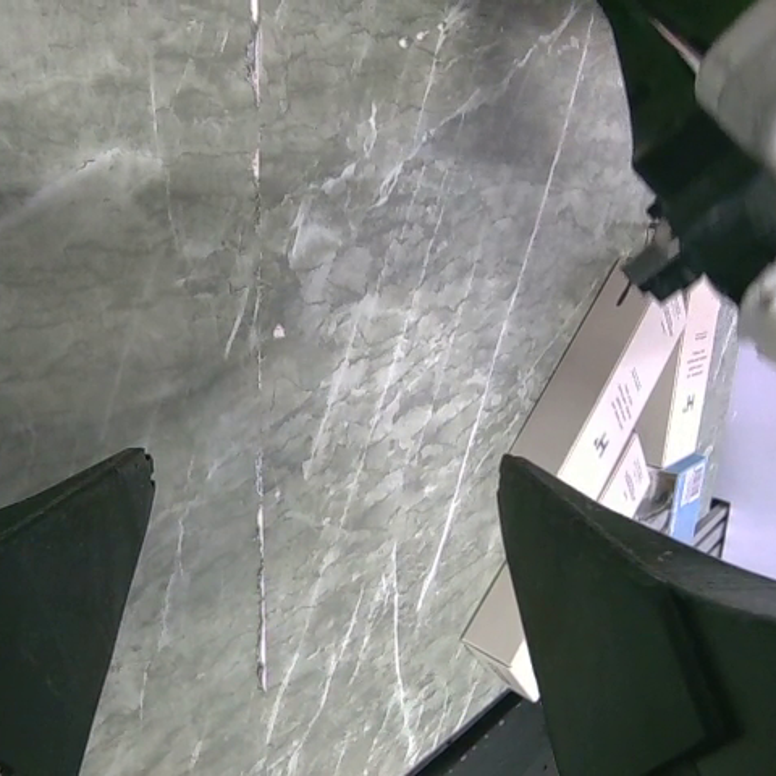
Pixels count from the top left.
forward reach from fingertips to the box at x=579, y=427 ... 12.3 cm
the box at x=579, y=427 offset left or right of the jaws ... 12.9 cm right
